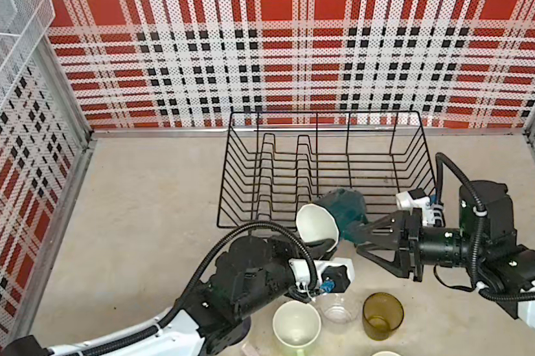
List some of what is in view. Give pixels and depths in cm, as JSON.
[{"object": "amber glass cup", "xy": [383, 314], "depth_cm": 90.1}]
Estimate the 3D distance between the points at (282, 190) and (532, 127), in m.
0.687
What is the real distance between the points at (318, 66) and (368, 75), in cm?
13.0
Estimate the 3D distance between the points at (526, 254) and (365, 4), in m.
0.629
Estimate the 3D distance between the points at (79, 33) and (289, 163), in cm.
55.0
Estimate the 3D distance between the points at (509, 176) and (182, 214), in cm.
77.5
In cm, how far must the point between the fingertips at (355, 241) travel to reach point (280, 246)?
12.2
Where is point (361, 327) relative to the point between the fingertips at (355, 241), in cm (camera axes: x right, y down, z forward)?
2.9, 17.9, 13.9
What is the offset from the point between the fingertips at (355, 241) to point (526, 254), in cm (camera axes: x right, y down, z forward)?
20.2, -0.1, -13.3
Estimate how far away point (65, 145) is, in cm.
120.8
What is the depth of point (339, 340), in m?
0.888
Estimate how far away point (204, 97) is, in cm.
121.5
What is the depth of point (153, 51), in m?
1.100
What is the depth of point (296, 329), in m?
0.885
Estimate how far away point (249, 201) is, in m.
1.078
